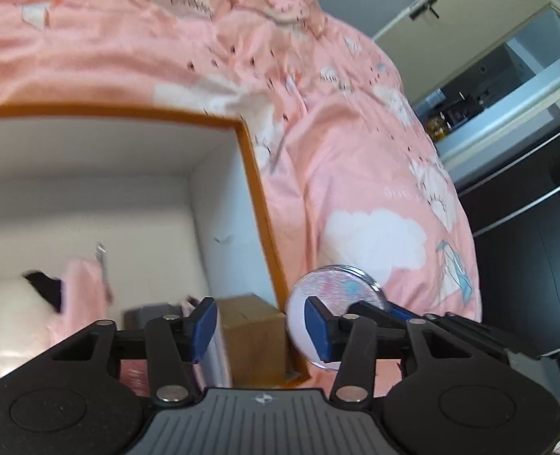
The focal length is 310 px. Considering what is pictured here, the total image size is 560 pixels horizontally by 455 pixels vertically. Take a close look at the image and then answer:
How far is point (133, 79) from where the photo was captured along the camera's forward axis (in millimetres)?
298

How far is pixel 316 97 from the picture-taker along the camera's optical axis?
1.823 feet

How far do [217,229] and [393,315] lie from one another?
180 millimetres

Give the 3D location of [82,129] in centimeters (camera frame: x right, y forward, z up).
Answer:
(-14.3, 18.1, 7.3)

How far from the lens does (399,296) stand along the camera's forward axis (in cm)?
34.3

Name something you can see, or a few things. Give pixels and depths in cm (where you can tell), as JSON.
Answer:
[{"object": "orange-rimmed storage box", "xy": [257, 187], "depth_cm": 24.0}, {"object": "pink pouch", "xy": [83, 290], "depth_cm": 16.2}, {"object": "brown carton", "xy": [253, 336]}, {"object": "grey block", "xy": [150, 314]}]

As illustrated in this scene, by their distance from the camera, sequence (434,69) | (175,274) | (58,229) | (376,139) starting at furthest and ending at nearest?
(434,69)
(376,139)
(175,274)
(58,229)

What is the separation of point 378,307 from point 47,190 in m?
0.288

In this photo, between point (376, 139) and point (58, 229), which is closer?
point (58, 229)

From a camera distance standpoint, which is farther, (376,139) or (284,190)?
(376,139)

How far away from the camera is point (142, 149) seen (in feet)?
0.791

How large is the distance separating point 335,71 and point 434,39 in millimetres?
1697

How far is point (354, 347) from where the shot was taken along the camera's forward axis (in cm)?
8.1

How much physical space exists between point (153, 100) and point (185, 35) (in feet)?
0.805

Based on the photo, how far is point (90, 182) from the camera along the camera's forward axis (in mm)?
251

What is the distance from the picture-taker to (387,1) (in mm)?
1569

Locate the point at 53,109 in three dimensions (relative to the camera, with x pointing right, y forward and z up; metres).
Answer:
(-0.146, 0.148, 0.078)

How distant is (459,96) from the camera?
3697 millimetres
